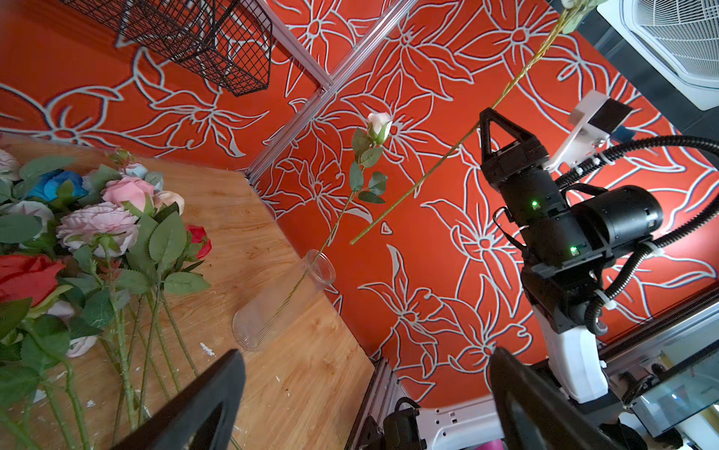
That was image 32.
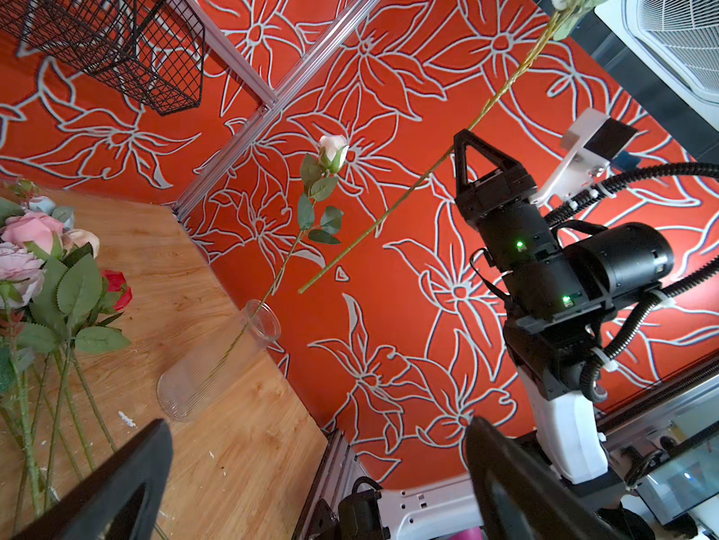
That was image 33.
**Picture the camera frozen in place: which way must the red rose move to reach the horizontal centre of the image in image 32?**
Right

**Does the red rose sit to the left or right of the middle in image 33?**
Left

